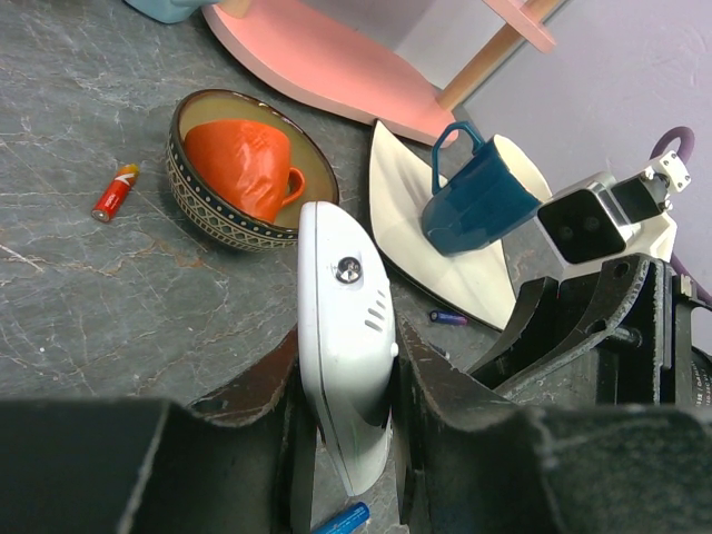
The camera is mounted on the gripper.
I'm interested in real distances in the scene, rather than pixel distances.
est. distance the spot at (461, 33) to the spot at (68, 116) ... 69.1 centimeters
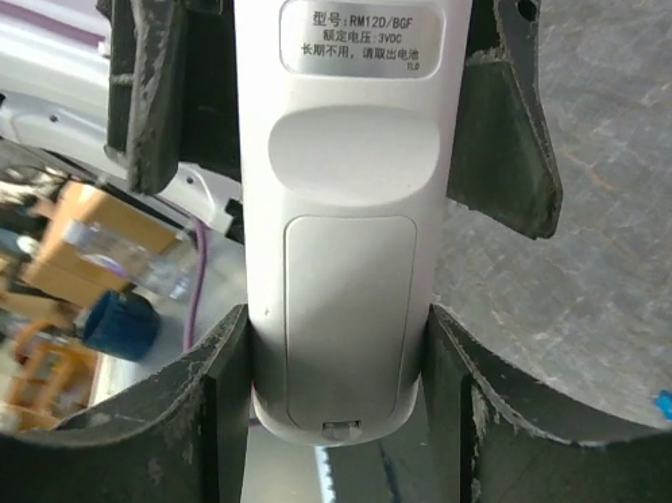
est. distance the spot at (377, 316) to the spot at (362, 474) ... 32.9 centimeters
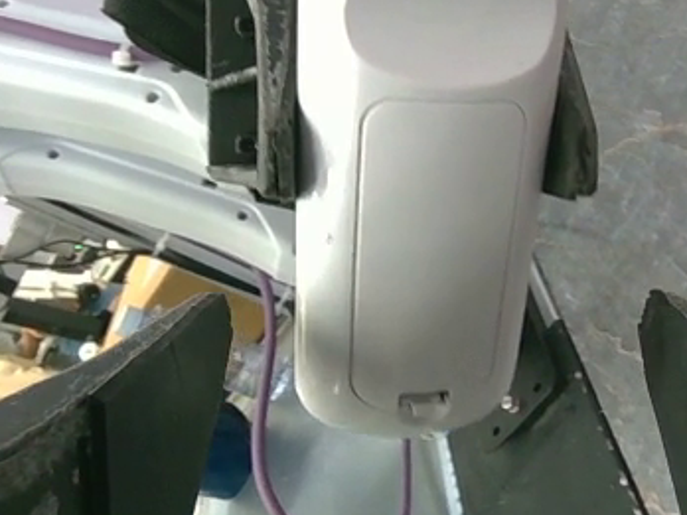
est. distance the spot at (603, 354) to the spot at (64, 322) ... 119.4 centimeters
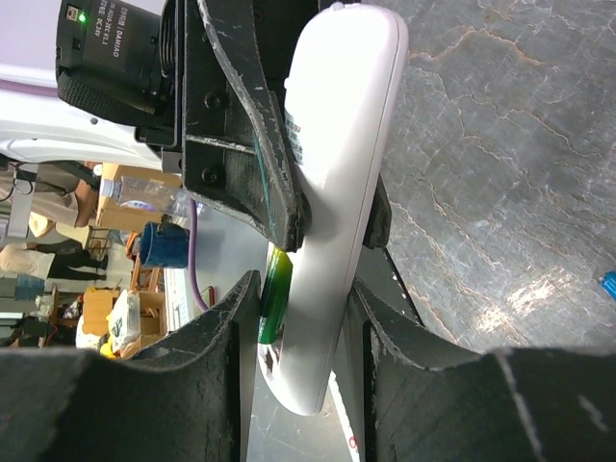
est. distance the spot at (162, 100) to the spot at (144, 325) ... 284.1 centimeters
